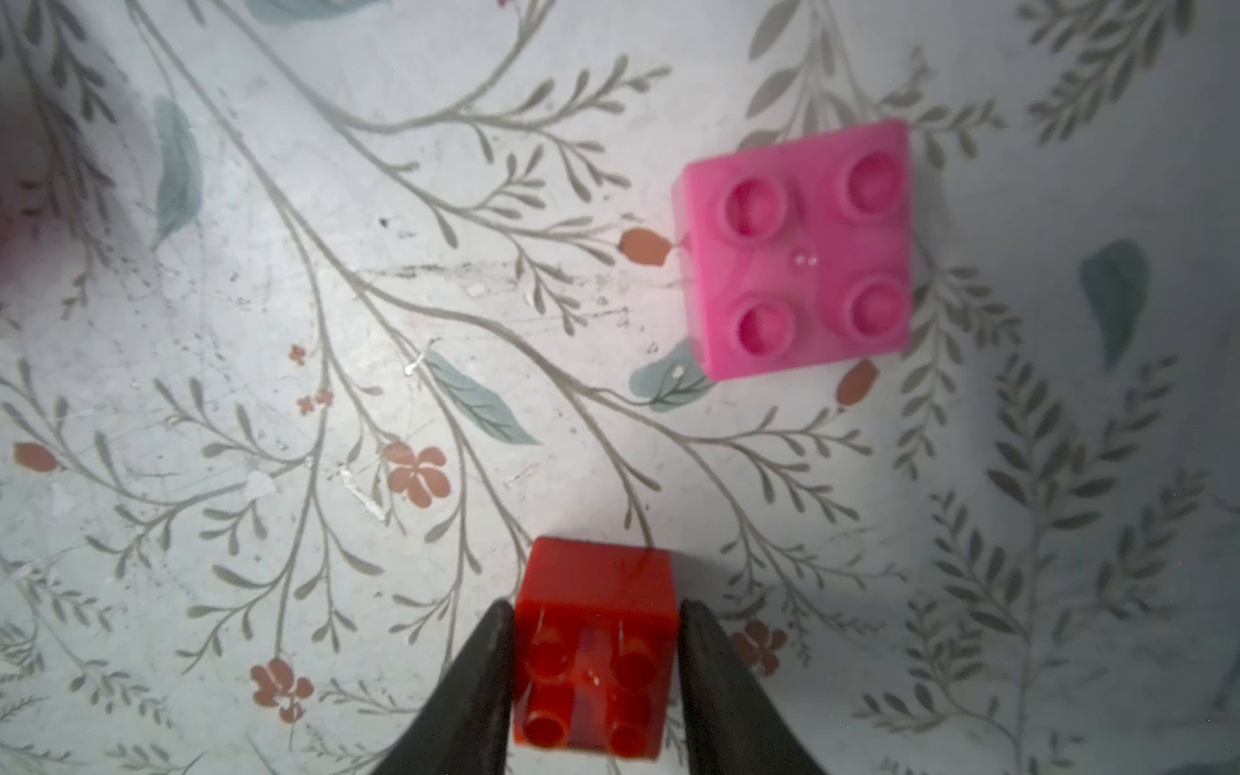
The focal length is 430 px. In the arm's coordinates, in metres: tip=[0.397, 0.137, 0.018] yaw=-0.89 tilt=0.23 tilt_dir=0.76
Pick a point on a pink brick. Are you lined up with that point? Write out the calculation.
Pink brick: pixel (790, 216)
Going straight down, the gripper lands at: (603, 627)
Error right in the picture ≈ 0.027 m
Error up in the picture ≈ 0.079 m
Picture right, in the arm's axes = (cos(yaw), sin(yaw)) = (cos(-0.89), sin(-0.89)) = (0.629, -0.777)
Picture up, in the arm's axes = (-sin(yaw), cos(yaw)) = (0.777, 0.629)
Move = error right * picture right + error up * picture up = 0.027 * (0.629, -0.777) + 0.079 * (0.777, 0.629) = (0.078, 0.029) m
Goal = tip + move = (0.397, 0.137) + (0.078, 0.029) = (0.475, 0.166) m
Length of the move = sqrt(0.078^2 + 0.029^2) = 0.083 m
Lined up (within 0.02 m)? 0.083 >= 0.02, so no
